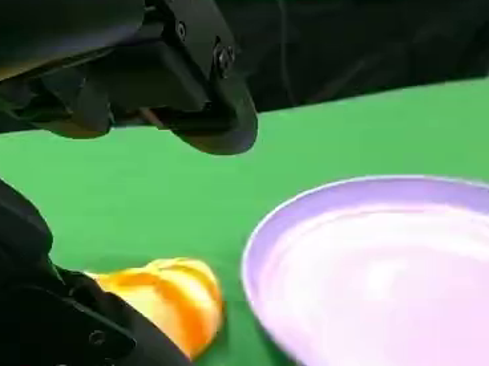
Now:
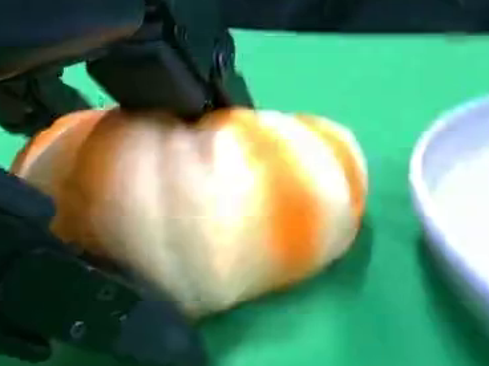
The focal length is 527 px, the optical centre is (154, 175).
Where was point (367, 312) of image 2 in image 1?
[245, 365]
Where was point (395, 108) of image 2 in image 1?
[226, 205]
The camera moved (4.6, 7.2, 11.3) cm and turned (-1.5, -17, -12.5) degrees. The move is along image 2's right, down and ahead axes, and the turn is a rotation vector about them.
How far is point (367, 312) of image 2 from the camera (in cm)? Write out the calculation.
In image 1: (245, 365)
Lens distortion: small
With the camera's turn undone = (245, 365) rotated by (1.5, 17, 12.5) degrees = (369, 400)
Disparity in y = 400 - 312 = 88 px
Pixels from centre = 400 - 175 = 225 px
Depth = (focal length × move down - pixels from centre × move ahead) / disparity = (527 × 7.2 - 225 × 11.3) / 88 = (3794.4 - 2542.5) / 88 = 1251.9 / 88 = 14.2 cm
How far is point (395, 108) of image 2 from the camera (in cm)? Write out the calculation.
In image 1: (226, 205)
Lens distortion: small
With the camera's turn undone = (226, 205) rotated by (1.5, 17, 12.5) degrees = (388, 227)
Disparity in y = 227 - 108 = 119 px
Pixels from centre = 227 - 175 = 52 px
Depth = (focal length × move down - pixels from centre × move ahead) / disparity = (527 × 7.2 - 52 × 11.3) / 119 = (3794.4 - 587.6) / 119 = 3206.8 / 119 = 26.9 cm
